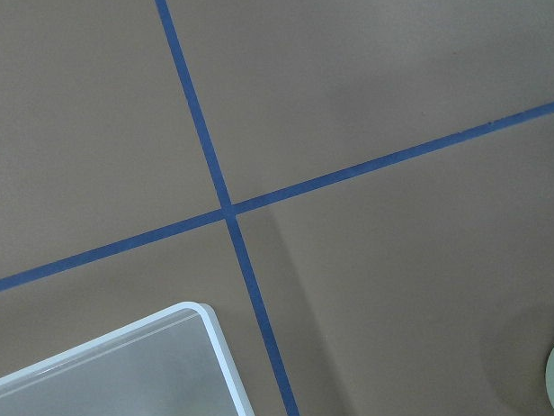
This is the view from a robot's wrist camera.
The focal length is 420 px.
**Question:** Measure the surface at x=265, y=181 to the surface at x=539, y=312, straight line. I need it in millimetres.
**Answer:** 274 mm

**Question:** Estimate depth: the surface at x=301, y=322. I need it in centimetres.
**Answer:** 36.4 cm

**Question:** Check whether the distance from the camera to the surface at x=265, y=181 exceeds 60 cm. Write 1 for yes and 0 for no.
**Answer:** 0

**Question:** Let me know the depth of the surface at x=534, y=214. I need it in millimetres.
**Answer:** 387 mm

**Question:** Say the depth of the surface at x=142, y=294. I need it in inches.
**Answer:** 14.2 in

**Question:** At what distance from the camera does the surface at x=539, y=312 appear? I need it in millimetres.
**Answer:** 376 mm

